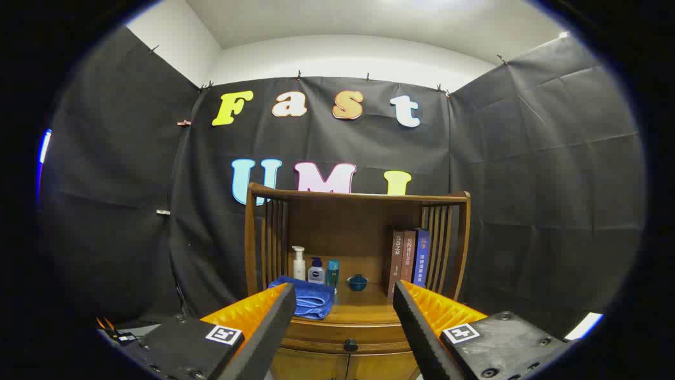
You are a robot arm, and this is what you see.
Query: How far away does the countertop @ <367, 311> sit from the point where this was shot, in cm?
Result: 49.3 cm
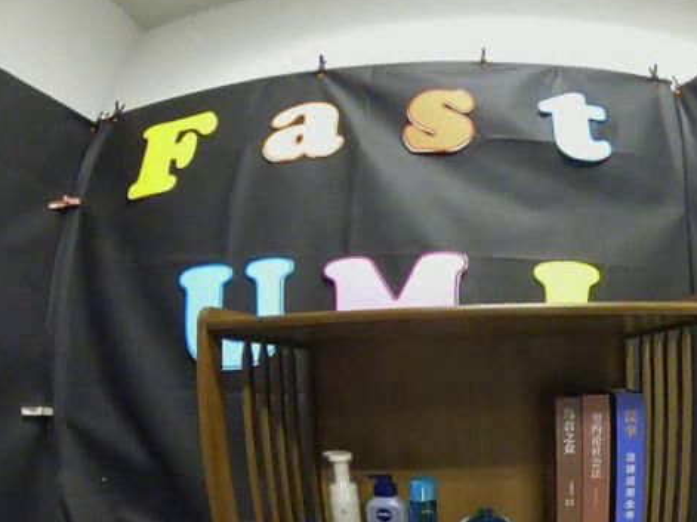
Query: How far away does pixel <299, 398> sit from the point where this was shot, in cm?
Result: 76.4 cm
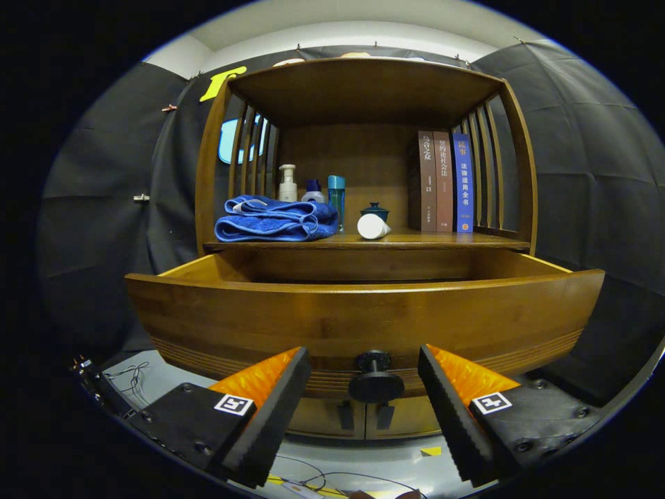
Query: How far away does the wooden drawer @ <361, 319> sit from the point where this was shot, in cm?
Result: 14.5 cm
